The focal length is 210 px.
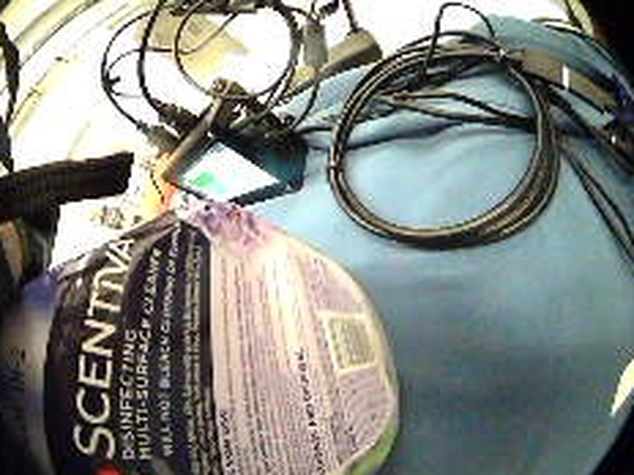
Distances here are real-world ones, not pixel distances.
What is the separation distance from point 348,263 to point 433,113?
10.6 cm

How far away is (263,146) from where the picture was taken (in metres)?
0.159

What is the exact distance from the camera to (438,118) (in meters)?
0.110

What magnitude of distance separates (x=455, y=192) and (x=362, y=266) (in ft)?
0.211

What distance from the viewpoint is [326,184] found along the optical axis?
15.6 centimetres

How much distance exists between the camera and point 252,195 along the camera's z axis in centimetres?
19.0

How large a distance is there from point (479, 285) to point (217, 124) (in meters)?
0.182

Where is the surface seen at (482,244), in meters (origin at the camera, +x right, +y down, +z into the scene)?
(0.077, 0.002, 0.081)

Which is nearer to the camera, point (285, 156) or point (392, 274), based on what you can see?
point (392, 274)

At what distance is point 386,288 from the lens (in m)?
0.104

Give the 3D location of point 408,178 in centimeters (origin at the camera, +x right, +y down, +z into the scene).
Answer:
(5.5, -3.5, 11.6)

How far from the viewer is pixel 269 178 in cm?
16.4

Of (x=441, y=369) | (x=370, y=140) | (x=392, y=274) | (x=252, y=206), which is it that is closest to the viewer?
(x=441, y=369)

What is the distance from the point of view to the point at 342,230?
0.436ft

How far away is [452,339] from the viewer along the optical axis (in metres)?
0.076

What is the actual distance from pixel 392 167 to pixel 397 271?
0.215ft

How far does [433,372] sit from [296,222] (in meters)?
0.131

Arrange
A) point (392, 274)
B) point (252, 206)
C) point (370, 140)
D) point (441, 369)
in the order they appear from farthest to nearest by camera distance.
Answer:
point (252, 206), point (370, 140), point (392, 274), point (441, 369)

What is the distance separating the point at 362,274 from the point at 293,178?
0.104 meters

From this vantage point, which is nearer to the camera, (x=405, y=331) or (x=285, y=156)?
(x=405, y=331)

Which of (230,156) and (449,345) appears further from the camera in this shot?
(230,156)

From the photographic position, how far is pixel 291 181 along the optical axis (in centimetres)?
17.2

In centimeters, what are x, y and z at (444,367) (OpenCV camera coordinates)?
(5.8, 5.6, 7.3)
